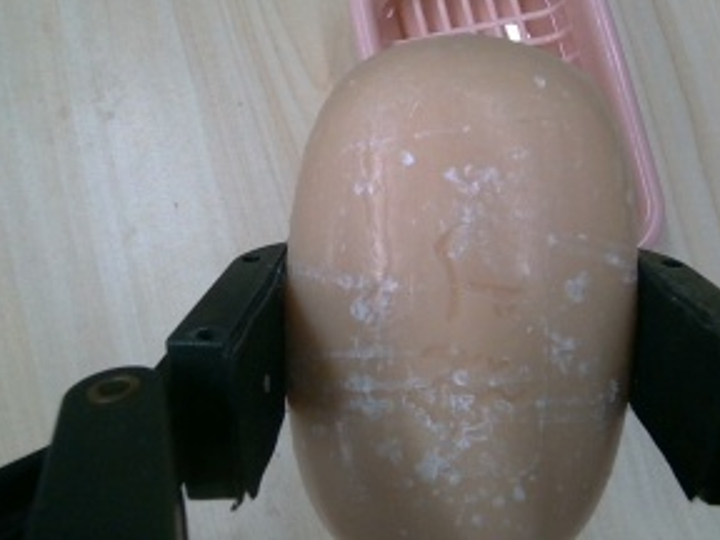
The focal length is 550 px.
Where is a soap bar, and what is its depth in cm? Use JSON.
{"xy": [461, 286], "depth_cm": 7.2}
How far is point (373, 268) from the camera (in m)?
0.074
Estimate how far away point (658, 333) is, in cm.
8.0
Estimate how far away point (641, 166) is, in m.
0.175
